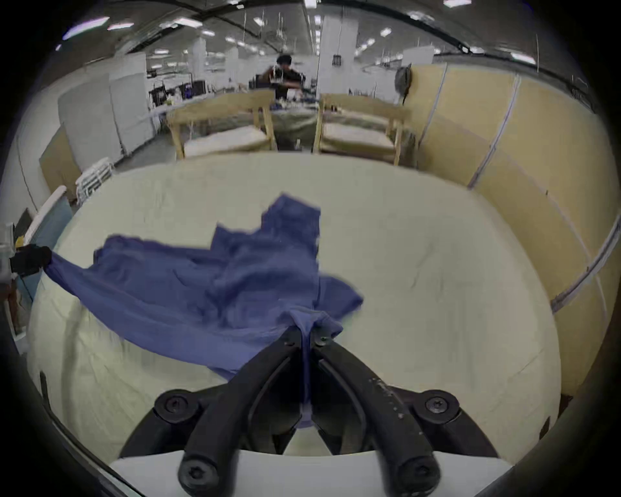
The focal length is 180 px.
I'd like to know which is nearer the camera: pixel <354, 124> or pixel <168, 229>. The nearer one is pixel <168, 229>.
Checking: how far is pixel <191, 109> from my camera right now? 48.0 centimeters.
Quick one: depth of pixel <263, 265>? Looks like 22.5 centimeters.
